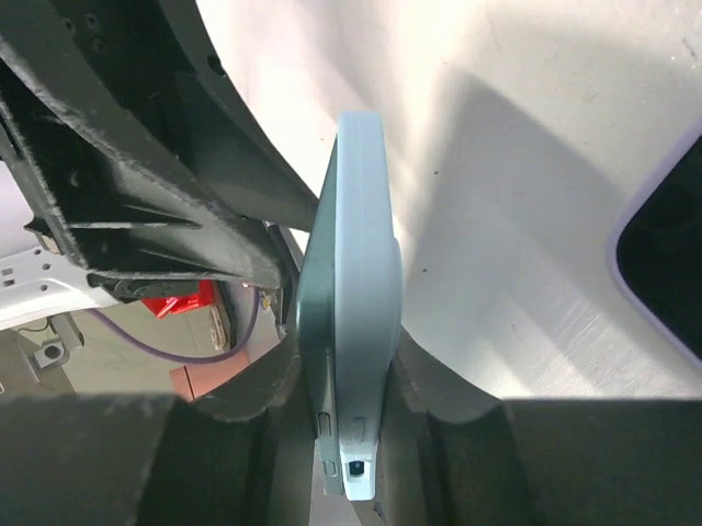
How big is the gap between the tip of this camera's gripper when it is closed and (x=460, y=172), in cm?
6.7

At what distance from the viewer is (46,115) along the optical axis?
13.6 cm

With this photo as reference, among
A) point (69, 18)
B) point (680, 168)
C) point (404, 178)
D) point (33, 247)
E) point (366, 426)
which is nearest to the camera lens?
point (680, 168)

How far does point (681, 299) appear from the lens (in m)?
0.089

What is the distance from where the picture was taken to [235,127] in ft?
0.564

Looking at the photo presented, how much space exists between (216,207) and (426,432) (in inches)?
4.67

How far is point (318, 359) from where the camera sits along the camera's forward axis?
9.5cm

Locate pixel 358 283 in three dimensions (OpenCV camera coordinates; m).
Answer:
(0.001, 0.003, 0.081)

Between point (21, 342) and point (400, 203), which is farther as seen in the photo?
point (21, 342)

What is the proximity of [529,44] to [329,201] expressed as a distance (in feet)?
0.240

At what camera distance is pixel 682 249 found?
8.7 centimetres

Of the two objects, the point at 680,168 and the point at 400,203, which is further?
the point at 400,203

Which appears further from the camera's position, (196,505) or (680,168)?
(680,168)

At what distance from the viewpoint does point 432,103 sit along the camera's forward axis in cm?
16.1

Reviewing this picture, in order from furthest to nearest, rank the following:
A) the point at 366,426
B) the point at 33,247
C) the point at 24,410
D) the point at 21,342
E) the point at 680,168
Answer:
the point at 21,342
the point at 33,247
the point at 366,426
the point at 680,168
the point at 24,410

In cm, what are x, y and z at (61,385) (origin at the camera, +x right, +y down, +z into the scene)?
(-62.2, 25.0, 90.7)

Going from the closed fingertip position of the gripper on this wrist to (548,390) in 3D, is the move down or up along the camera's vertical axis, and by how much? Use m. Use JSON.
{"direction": "down", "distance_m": 0.023}

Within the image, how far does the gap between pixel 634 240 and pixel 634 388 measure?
46 millimetres

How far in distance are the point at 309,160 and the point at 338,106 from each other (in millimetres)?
61

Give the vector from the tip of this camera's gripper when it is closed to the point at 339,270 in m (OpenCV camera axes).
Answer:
(-0.001, -0.017, -0.068)

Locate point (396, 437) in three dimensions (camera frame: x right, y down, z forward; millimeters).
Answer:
(9, 35, 87)

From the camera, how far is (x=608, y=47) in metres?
0.100

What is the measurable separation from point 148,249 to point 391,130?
0.374ft

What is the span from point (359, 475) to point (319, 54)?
20.9 cm

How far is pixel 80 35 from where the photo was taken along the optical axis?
0.457 feet

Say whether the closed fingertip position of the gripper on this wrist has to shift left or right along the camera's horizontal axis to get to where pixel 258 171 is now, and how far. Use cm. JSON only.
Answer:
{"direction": "left", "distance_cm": 3.8}

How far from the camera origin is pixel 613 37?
9.8 centimetres
